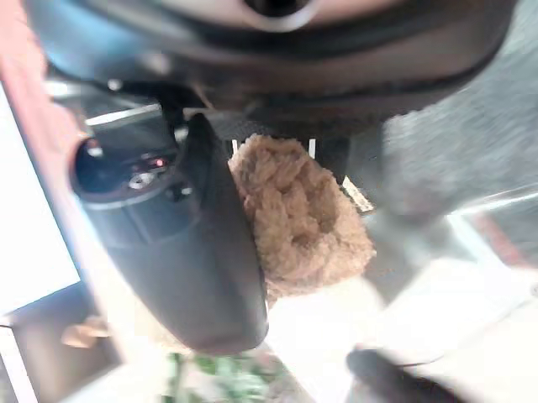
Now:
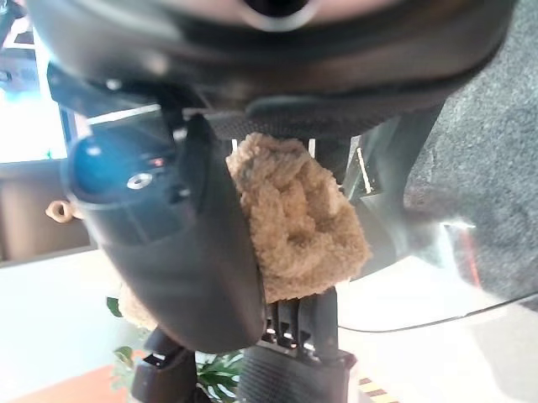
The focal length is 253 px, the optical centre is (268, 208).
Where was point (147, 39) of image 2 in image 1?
on the gripper
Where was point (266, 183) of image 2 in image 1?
moved
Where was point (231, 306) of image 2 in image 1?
on the gripper
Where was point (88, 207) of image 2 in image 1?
on the gripper
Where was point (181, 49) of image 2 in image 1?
on the gripper
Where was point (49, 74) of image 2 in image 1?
on the gripper
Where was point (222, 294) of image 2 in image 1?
on the gripper
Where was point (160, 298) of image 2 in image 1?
on the gripper
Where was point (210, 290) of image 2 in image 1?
on the gripper
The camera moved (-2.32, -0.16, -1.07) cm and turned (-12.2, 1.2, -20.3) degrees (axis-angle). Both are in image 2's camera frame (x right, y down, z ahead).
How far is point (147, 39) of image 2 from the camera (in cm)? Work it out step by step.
Same point in image 1: it moves with the camera, so can't triangulate
Depth ≈ 4.3 cm
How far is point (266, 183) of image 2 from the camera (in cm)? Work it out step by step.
Same point in image 1: it moved, so can't triangulate
Depth ≈ 9.2 cm
